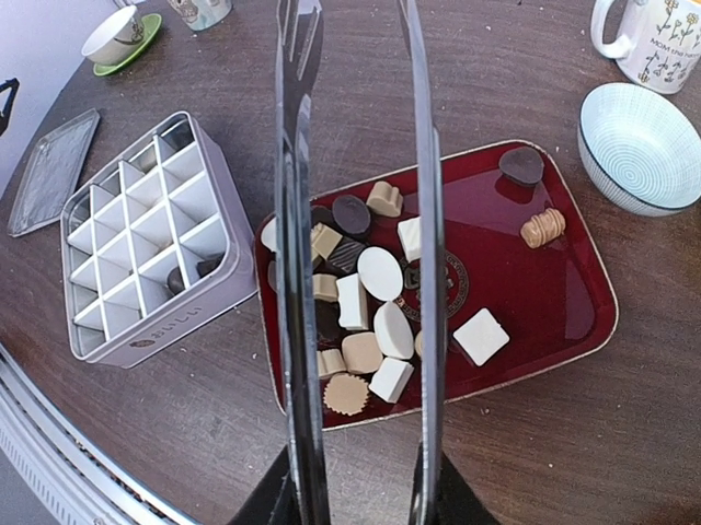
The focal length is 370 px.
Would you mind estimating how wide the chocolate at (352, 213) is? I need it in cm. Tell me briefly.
The chocolate at (352, 213) measures 2.7 cm across.
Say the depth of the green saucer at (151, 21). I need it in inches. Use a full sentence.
The estimated depth of the green saucer at (151, 21) from the camera is 19.1 in.
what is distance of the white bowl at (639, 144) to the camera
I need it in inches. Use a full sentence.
In camera coordinates, the white bowl at (639, 144) has a depth of 9.2 in.
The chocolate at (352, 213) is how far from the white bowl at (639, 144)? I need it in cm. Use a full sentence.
The real-world distance between the white bowl at (639, 144) and the chocolate at (352, 213) is approximately 24.6 cm.
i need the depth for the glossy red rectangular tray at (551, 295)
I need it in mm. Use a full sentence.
Measured from the camera, the glossy red rectangular tray at (551, 295) is 235 mm away.
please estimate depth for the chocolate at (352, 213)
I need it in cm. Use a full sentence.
The distance from the camera to the chocolate at (352, 213) is 26.9 cm.
